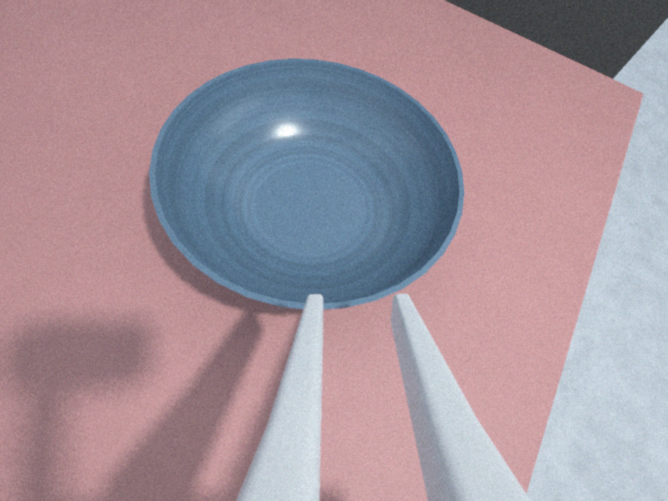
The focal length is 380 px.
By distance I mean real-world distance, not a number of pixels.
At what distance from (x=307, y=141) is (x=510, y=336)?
189mm

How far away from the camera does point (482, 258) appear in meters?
0.26

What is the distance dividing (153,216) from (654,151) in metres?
1.67

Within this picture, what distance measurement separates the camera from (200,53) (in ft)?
1.04

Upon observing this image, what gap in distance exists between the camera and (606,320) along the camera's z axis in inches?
39.14

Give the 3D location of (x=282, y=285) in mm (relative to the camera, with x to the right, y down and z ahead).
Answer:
(-29, 20, 214)

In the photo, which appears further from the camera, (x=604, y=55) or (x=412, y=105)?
(x=604, y=55)

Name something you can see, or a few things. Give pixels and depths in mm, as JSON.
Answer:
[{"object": "bowl", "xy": [306, 183], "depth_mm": 265}]

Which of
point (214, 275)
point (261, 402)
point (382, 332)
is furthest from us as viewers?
point (382, 332)

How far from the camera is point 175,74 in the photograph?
0.30 m

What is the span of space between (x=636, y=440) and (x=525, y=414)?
0.93 m

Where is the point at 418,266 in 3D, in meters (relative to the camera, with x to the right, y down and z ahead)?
(0.045, 0.009, 0.203)

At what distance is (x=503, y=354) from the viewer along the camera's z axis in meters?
0.23

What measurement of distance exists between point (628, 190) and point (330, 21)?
1.28 meters

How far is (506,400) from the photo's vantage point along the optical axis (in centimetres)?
21.7

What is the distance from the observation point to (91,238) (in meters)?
0.23

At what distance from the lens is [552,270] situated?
0.26m

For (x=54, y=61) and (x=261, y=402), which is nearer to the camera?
(x=261, y=402)
